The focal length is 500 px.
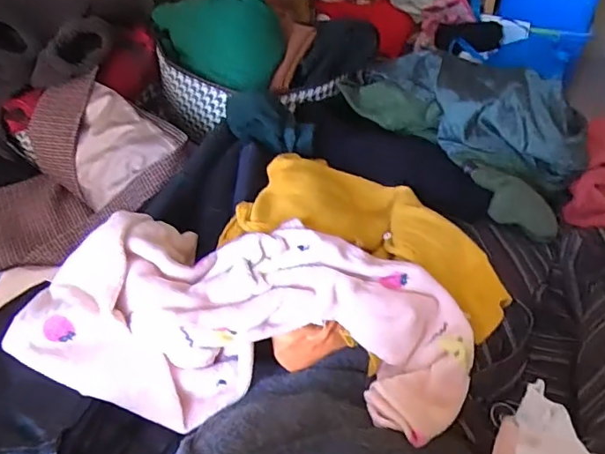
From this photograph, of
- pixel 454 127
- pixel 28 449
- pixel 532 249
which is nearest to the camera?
pixel 28 449

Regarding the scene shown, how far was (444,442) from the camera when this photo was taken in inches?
21.42

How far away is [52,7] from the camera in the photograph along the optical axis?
1.04m

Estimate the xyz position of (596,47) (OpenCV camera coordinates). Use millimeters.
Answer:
(1445, -884, 2399)

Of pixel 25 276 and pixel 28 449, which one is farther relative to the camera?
pixel 25 276

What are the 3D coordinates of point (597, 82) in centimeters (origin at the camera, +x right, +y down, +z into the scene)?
(128.3, -62.9, 212.5)

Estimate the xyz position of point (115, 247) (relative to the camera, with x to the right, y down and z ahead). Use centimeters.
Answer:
(-22.6, 2.5, 60.6)

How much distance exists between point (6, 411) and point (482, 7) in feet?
6.58

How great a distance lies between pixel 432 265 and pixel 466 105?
11.40 inches

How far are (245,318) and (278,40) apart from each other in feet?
1.67

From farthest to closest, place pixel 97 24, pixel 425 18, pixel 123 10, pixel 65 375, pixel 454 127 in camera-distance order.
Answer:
pixel 425 18, pixel 123 10, pixel 97 24, pixel 454 127, pixel 65 375

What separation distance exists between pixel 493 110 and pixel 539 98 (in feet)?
0.23

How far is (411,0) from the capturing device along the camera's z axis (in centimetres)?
200.3

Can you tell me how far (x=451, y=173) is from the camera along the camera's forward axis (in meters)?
0.80

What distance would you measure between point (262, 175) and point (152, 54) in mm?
365

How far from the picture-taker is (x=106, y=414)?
1.869ft

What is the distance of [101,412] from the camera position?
1.864 feet

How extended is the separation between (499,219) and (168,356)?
0.49m

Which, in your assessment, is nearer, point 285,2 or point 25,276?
point 25,276

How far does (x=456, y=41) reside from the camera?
5.886 feet

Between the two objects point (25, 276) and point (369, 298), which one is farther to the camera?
point (25, 276)

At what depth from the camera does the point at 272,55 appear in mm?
844

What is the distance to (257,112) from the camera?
78.2cm
